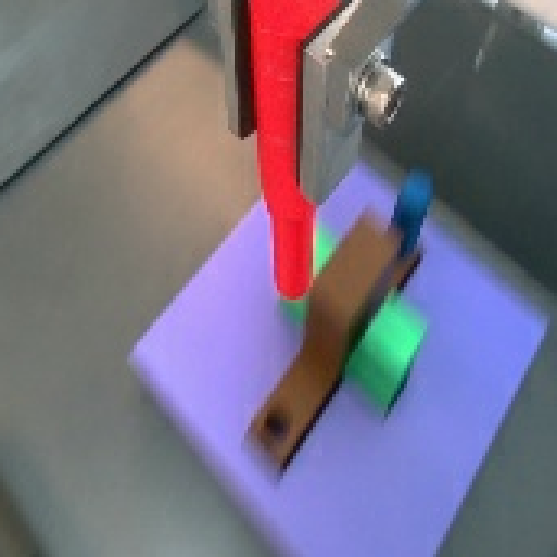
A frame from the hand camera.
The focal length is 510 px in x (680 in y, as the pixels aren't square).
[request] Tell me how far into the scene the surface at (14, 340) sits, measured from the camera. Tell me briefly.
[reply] The depth is 442 mm.
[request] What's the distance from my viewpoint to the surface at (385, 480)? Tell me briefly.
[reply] Roughly 354 mm from the viewpoint.
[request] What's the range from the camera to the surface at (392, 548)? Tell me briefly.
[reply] It's about 337 mm away.
